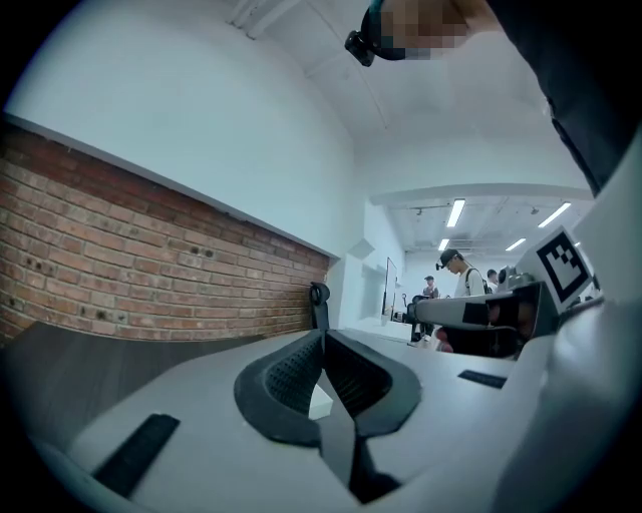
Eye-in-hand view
Say the depth of the spot at pixel (319,326). Measure in meters.
0.94

The spot at pixel (346,267) — depth? Measure in meters.
1.46

Which is the far one, the spot at pixel (218,291) or the spot at pixel (389,171)?
spot at pixel (389,171)

Depth comparison between the spot at pixel (271,160) and the spot at pixel (332,229): which is farther?
spot at pixel (332,229)

Give the depth of the spot at pixel (334,289) relative to the camera. Measure in meters.
1.44

